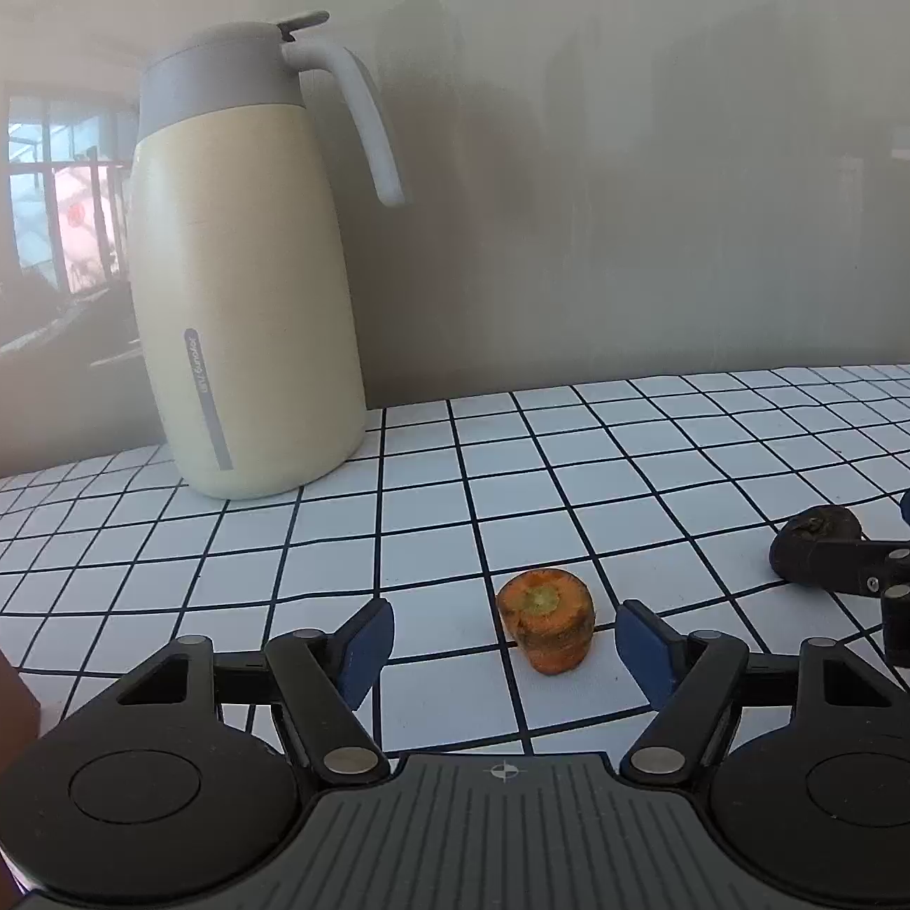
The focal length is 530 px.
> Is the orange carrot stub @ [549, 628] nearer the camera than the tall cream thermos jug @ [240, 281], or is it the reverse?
orange carrot stub
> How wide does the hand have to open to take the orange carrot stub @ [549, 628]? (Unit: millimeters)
30
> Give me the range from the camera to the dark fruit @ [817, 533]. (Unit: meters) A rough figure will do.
0.19
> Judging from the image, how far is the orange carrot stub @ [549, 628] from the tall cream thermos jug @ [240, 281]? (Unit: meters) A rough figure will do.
0.21
